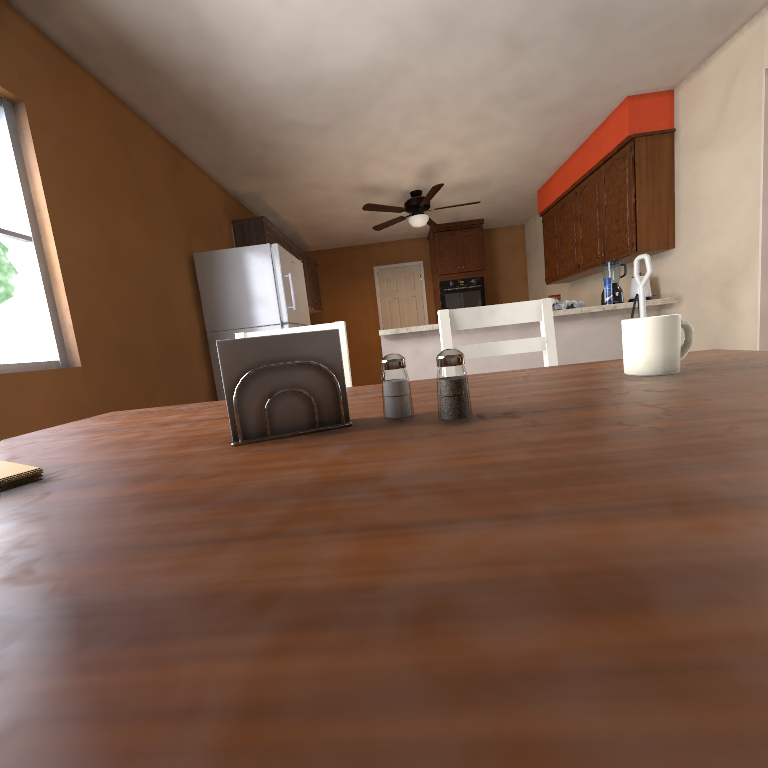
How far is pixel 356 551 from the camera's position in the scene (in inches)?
7.26

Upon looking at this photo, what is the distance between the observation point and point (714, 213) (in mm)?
2490

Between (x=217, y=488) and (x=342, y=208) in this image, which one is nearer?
(x=217, y=488)

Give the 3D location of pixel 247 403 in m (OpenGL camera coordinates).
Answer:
(-0.167, -0.024, -0.432)

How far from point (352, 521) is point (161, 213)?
3.023m

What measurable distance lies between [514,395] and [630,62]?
125.51 inches

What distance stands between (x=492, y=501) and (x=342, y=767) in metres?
0.154

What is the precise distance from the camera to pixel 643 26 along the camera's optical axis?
6.837 feet

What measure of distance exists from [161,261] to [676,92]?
13.166ft

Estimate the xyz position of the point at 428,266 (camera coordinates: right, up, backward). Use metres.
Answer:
(0.766, 2.022, -6.086)

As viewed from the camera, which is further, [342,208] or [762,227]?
[342,208]

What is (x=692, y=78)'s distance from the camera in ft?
8.370

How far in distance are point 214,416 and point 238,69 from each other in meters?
2.424

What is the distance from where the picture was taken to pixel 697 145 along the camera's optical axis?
2.567 metres

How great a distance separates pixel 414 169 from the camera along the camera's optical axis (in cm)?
355.3

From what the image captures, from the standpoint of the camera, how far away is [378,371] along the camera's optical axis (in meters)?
6.355

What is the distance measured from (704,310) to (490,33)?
94.16 inches

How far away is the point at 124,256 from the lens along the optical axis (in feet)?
6.866

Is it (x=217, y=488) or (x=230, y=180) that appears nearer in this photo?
(x=217, y=488)

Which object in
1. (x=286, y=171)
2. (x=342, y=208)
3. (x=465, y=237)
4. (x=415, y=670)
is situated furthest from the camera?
(x=465, y=237)

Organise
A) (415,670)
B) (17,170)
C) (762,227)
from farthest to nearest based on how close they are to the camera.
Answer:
(762,227), (17,170), (415,670)

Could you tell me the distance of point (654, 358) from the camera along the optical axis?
0.567 m

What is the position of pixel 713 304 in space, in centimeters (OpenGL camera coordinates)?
(239.6, 57.8, -257.1)
